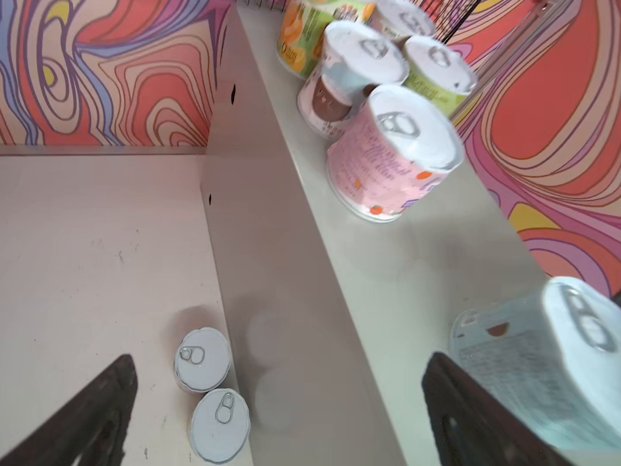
Looking at the can at (397, 151), how wide is it, in cm? Tell me briefly. Answer: The estimated width of the can at (397, 151) is 9.6 centimetres.
What is the distance between the camera and the can at (397, 151), in cm? Tell me briefly. Answer: The can at (397, 151) lies at roughly 18.2 centimetres from the camera.
